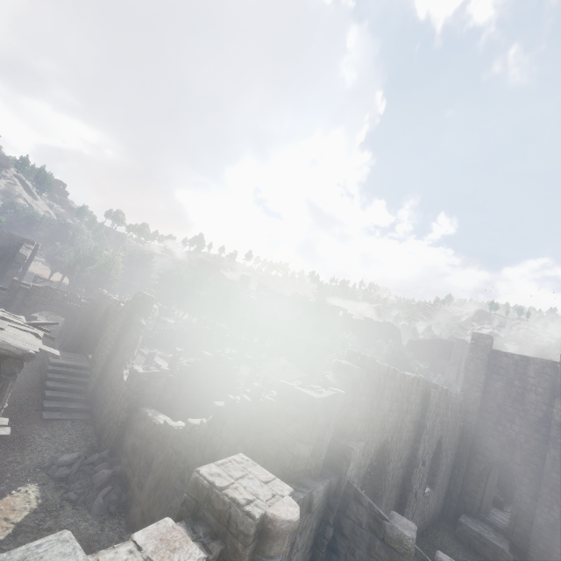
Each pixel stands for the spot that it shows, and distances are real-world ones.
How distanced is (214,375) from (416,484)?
464 inches

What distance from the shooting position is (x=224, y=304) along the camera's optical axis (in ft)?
198

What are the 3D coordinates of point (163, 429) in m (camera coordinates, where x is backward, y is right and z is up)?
(-11.46, -4.78, -6.07)

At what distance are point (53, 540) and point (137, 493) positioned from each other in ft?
35.1

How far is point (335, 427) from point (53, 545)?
721cm

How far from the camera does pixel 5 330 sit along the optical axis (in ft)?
31.0

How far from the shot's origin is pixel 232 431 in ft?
29.2

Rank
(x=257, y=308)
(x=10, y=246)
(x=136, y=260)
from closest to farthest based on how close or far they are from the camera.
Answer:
1. (x=10, y=246)
2. (x=136, y=260)
3. (x=257, y=308)

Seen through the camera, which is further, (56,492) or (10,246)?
(10,246)

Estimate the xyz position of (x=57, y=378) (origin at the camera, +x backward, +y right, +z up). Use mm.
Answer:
(-17203, -13682, -5994)

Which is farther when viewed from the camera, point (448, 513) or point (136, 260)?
point (136, 260)

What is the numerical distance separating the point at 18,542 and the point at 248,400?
8.19 metres

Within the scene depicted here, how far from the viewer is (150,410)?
42.8ft

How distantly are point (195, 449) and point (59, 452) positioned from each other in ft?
26.3

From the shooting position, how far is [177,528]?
369cm

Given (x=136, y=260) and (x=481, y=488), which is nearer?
(x=481, y=488)

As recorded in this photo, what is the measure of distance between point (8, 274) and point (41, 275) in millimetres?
43826

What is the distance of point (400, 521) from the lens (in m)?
7.51

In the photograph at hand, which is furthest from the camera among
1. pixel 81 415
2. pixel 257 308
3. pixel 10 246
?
pixel 257 308

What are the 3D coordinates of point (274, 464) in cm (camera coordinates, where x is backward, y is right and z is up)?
(-711, -14, -465)

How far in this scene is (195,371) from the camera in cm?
1596

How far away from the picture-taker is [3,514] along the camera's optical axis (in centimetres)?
923

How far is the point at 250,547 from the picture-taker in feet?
12.8
